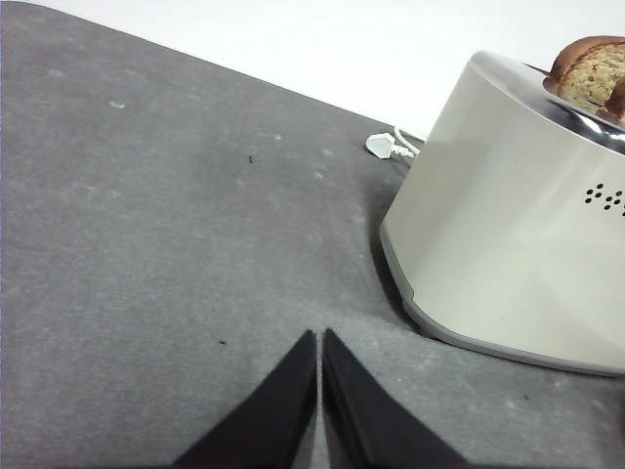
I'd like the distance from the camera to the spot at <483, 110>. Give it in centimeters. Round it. That's 28 centimeters.
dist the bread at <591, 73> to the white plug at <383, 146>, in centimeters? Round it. roughly 32 centimeters
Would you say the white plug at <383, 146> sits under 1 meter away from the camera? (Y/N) Y
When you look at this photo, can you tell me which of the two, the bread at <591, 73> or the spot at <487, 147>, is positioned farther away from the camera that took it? I think the bread at <591, 73>.
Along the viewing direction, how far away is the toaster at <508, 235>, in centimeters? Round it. Around 27 centimeters.
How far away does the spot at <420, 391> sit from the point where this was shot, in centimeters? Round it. 29 centimeters, roughly.
